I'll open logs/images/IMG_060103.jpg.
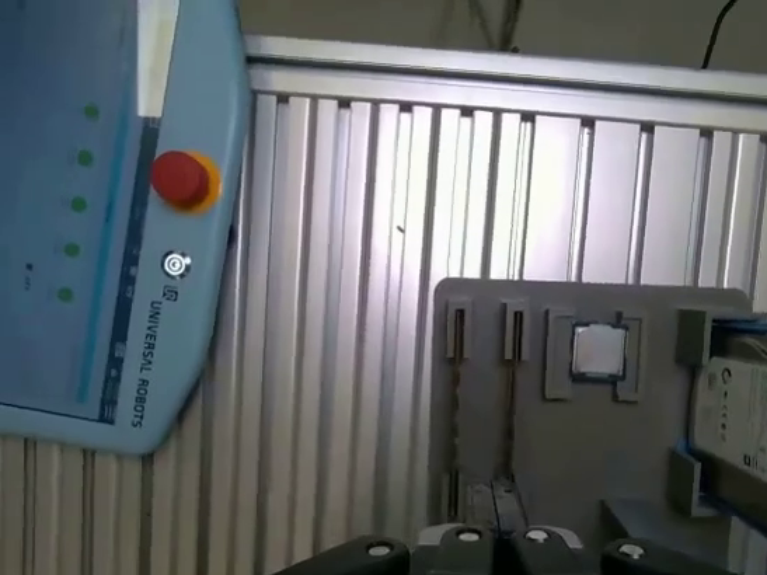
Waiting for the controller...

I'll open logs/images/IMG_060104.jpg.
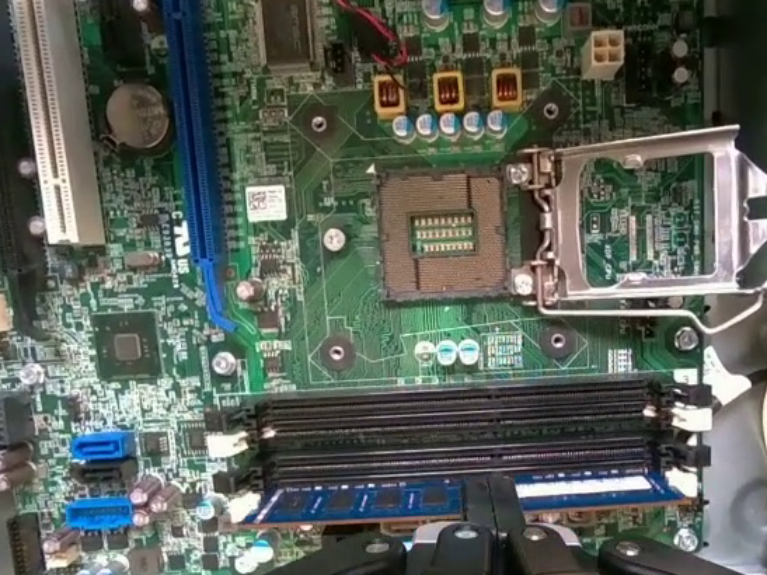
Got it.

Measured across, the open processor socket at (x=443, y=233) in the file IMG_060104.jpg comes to 4.0 centimetres.
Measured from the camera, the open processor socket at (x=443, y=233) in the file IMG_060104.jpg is 18.1 centimetres away.
